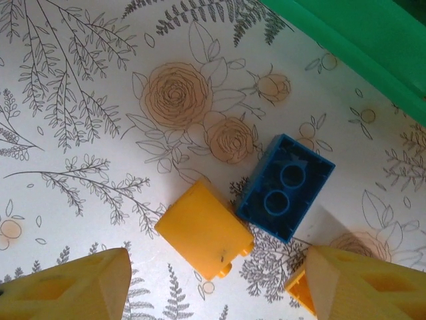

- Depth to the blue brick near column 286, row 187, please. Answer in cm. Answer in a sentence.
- Looking through the camera, the blue brick near column 286, row 187 is about 13.4 cm away.
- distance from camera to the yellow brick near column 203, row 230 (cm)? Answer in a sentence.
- From the viewpoint of this photo, the yellow brick near column 203, row 230 is 12.5 cm away.
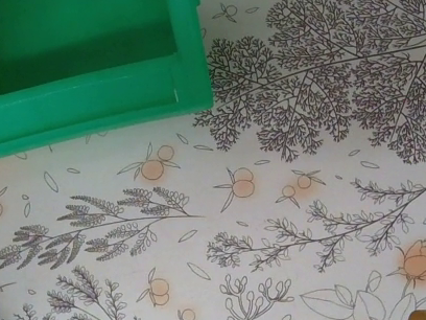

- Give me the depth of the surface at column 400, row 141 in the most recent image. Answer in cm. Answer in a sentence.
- The surface at column 400, row 141 in the most recent image sits 20.6 cm from the camera.
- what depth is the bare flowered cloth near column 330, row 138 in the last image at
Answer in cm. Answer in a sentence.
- The camera sees the bare flowered cloth near column 330, row 138 in the last image at a depth of 20.8 cm.
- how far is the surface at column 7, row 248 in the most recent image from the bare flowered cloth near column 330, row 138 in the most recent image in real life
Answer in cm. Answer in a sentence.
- Measured point to point, the bare flowered cloth near column 330, row 138 in the most recent image and the surface at column 7, row 248 in the most recent image are 17.9 cm apart.
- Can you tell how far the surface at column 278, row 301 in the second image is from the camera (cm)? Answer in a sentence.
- The camera sees the surface at column 278, row 301 in the second image at a depth of 20.0 cm.
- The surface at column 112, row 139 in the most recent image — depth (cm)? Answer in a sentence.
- Measured from the camera, the surface at column 112, row 139 in the most recent image is 21.5 cm away.
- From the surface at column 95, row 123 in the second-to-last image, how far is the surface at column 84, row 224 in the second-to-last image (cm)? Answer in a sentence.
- The real-world distance between the surface at column 95, row 123 in the second-to-last image and the surface at column 84, row 224 in the second-to-last image is approximately 6.2 cm.
